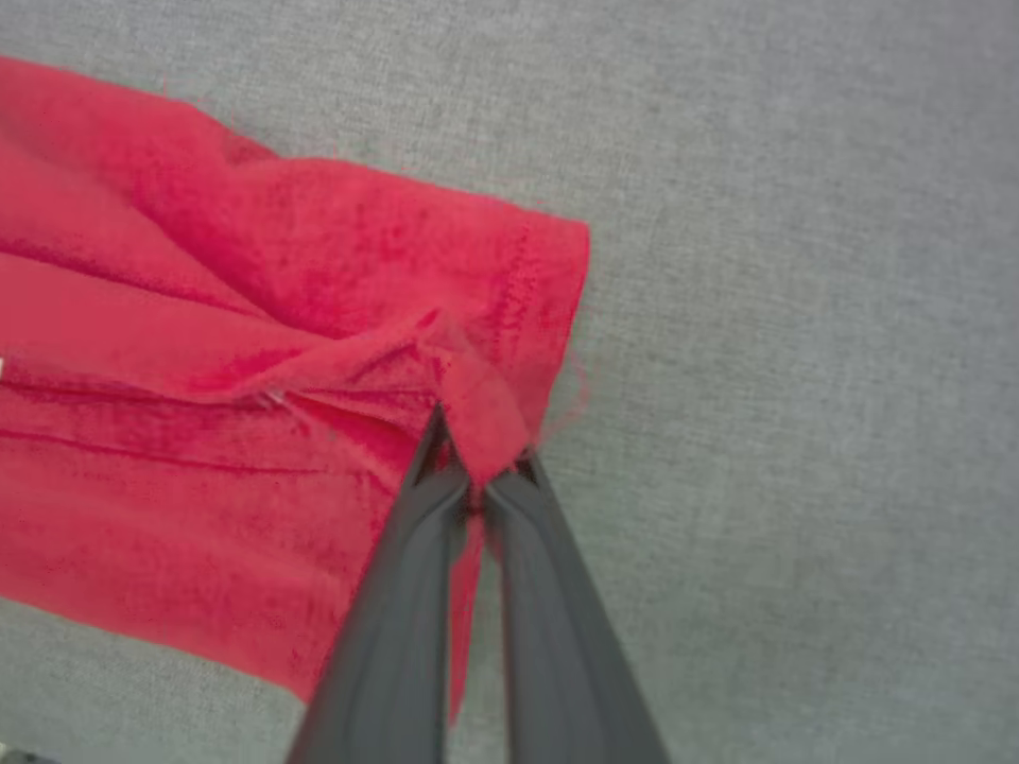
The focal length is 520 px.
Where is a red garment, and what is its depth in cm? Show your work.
Pixel: (221, 306)
Endpoints: (46, 609), (197, 111)
Size in pixels = sqrt((197 - 46)**2 + (609 - 111)**2) = 520 px
True size ~ 14.3 cm
Depth = focal length * true size / size in pixels = 520 * 14.3 / 520 = 14.3 cm
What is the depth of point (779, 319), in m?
0.143
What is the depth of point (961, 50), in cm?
15.2
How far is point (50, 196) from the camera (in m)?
0.132
